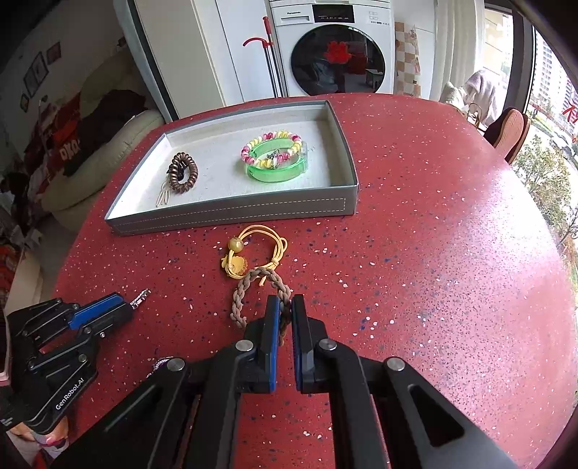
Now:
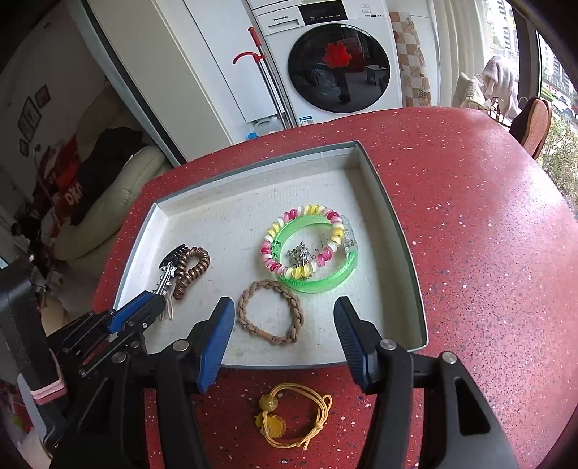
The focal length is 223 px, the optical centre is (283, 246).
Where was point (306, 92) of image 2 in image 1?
[305, 84]
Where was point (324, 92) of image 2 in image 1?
[321, 85]
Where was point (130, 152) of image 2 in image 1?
[131, 114]
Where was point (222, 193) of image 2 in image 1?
[222, 130]
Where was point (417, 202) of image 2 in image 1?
[367, 142]
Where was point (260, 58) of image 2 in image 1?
[268, 45]
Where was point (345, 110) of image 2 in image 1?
hidden
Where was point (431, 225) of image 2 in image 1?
[375, 154]
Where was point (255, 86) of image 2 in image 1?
[258, 70]
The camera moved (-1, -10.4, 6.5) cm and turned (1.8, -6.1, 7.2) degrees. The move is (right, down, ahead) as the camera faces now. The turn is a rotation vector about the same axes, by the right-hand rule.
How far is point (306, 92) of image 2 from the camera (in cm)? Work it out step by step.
In image 1: (305, 84)
Lens distortion: too large to triangulate
Estimated depth: about 90.2 cm
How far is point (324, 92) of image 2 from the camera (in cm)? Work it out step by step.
In image 1: (321, 85)
Lens distortion: too large to triangulate
Estimated depth: about 89.1 cm
